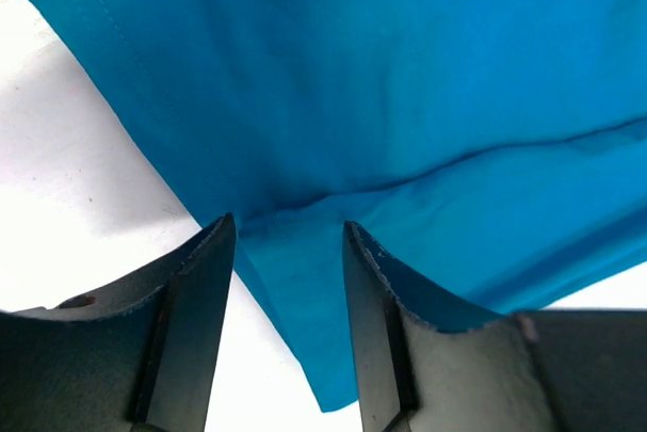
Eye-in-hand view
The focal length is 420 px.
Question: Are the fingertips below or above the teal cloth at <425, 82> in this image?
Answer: Below

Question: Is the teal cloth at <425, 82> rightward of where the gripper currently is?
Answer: Yes

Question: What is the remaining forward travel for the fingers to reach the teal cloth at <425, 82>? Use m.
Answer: 0.044 metres

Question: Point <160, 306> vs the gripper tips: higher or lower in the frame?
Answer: Lower

